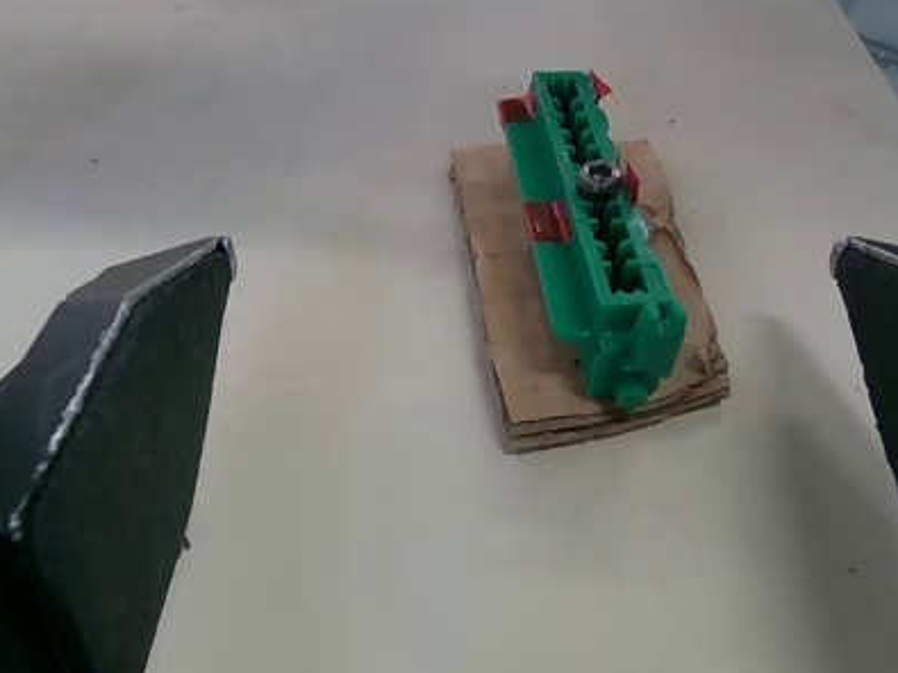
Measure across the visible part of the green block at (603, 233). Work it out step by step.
True size: about 1.4 cm
Endpoints: (534, 260), (642, 218)
Apparent size = sqrt((642 - 534)^2 + (260 - 218)^2) = 116 px
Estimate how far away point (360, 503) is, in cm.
9.4
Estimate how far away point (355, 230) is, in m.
0.12
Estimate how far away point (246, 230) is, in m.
0.12
